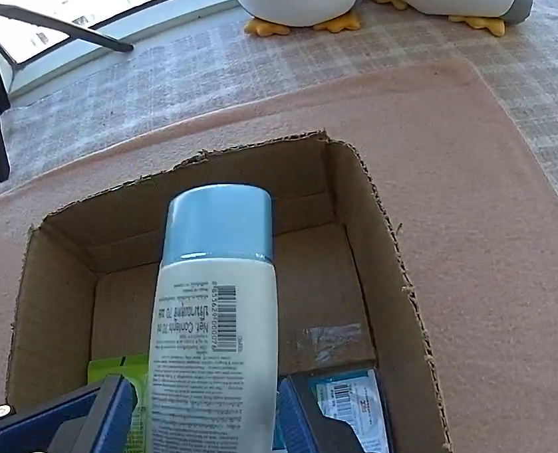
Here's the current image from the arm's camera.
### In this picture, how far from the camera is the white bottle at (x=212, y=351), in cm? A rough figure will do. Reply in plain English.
The camera sees the white bottle at (x=212, y=351) at a depth of 11 cm.

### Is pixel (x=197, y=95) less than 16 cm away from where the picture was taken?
no

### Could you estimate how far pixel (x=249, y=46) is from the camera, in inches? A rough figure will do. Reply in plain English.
Pixel (x=249, y=46) sits 14 in from the camera.

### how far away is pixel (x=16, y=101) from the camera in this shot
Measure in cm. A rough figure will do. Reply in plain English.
Pixel (x=16, y=101) appears at a camera distance of 41 cm.

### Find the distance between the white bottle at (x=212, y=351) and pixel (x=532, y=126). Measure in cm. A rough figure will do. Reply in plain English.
The Euclidean distance from the white bottle at (x=212, y=351) to pixel (x=532, y=126) measures 27 cm.

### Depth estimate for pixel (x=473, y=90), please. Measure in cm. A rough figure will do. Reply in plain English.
The camera sees pixel (x=473, y=90) at a depth of 27 cm.

